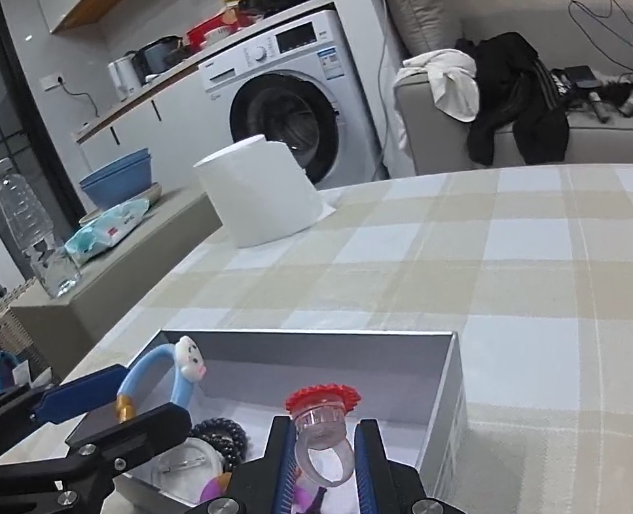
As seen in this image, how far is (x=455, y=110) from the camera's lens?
1.00 meters

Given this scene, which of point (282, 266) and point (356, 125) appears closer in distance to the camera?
point (282, 266)

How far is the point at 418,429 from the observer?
18.6cm

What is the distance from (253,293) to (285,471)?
30.7 cm

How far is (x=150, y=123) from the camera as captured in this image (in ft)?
6.04

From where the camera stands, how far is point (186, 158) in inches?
72.75

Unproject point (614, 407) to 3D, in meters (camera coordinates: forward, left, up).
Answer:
(0.152, -0.151, -0.069)

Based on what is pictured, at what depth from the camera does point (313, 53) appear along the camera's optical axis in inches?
50.39

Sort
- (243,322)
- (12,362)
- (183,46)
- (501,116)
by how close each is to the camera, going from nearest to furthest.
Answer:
(243,322)
(12,362)
(501,116)
(183,46)

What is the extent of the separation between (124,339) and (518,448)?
0.39 meters

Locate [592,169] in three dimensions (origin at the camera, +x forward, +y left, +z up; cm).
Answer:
(40.2, -33.1, 12.3)

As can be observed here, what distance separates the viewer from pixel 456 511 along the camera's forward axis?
0.07m

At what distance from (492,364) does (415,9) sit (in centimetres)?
135.6

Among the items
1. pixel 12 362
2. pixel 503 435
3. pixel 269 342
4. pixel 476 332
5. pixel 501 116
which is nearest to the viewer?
pixel 503 435

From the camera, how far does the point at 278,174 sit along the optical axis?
48.7 centimetres

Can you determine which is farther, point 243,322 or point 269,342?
point 243,322

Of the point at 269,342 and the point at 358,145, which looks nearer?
the point at 269,342

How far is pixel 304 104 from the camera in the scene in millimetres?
1380

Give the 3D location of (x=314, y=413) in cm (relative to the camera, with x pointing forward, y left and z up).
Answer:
(11.6, 0.1, -4.7)

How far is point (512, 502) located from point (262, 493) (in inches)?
4.90

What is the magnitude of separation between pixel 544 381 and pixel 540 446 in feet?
0.14

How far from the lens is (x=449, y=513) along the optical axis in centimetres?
6.6

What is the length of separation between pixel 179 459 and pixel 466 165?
109.0 centimetres
